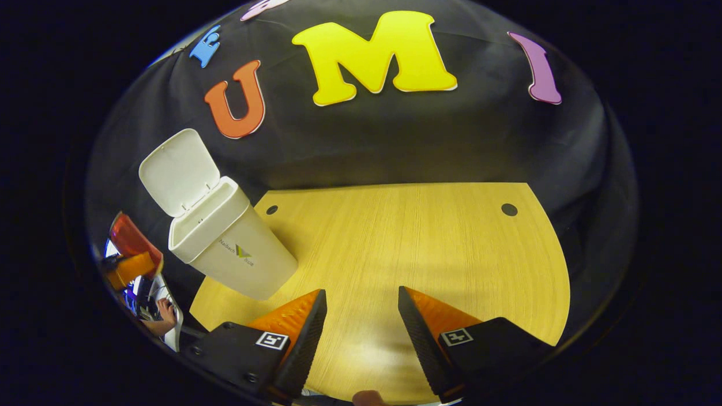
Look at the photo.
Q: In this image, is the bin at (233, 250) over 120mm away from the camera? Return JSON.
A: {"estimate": true}
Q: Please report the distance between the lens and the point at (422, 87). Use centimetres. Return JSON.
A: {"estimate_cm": 34.0}
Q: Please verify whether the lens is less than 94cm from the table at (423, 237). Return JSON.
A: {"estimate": true}
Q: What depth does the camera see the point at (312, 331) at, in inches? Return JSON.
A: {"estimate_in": 3.5}
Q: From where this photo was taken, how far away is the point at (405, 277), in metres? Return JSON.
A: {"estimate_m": 0.363}
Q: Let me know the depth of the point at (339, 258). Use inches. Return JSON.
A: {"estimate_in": 17.5}
